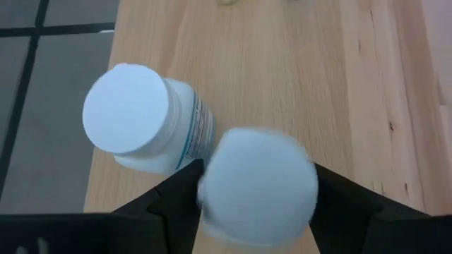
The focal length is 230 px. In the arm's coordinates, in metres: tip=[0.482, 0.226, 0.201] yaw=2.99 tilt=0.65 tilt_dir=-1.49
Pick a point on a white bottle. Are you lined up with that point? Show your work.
White bottle: pixel (258, 188)
Where the gripper would land if lowered straight down: (249, 169)
Offset right in the picture ≈ 0.006 m
Offset up in the picture ≈ -0.010 m
Picture right, in the arm's axes = (cos(yaw), sin(yaw)) = (cos(2.99), sin(2.99)) = (-0.989, 0.151)
Picture up, in the arm's axes = (-sin(yaw), cos(yaw)) = (-0.151, -0.989)
Move = offset right × picture right + offset up × picture up = 0.006 × (-0.989, 0.151) + (-0.010) × (-0.151, -0.989) = (-0.004, 0.011) m
Target = tip + move = (0.482, 0.226) + (-0.004, 0.011) = (0.478, 0.237) m
Distance to move = √((-0.004)² + 0.011²) = 0.012 m
Lined up (within 0.02 m)? 0.012 < 0.02, so yes
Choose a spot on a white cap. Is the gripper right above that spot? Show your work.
White cap: pixel (128, 101)
Where the gripper would land if lowered straight down: (249, 169)
Offset right in the picture ≈ -0.047 m
Offset up in the picture ≈ 0.026 m
Picture right, in the arm's axes = (cos(yaw), sin(yaw)) = (cos(2.99), sin(2.99)) = (-0.989, 0.151)
Picture up, in the arm's axes = (-sin(yaw), cos(yaw)) = (-0.151, -0.989)
Move = offset right × picture right + offset up × picture up = -0.047 × (-0.989, 0.151) + 0.026 × (-0.151, -0.989) = (0.043, -0.033) m
Target = tip + move = (0.482, 0.226) + (0.043, -0.033) = (0.525, 0.193) m
Distance to move = √(0.043² + (-0.033)²) = 0.054 m
Lined up (within 0.02 m)? 0.054 ≥ 0.02, so no
